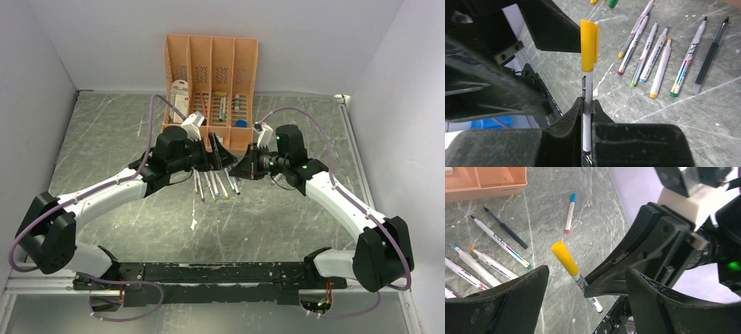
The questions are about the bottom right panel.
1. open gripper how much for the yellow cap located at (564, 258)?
0.011 m
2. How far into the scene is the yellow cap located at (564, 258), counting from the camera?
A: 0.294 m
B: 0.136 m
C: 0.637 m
B: 0.136 m
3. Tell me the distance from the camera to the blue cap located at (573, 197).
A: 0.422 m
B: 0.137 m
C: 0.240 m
A: 0.422 m
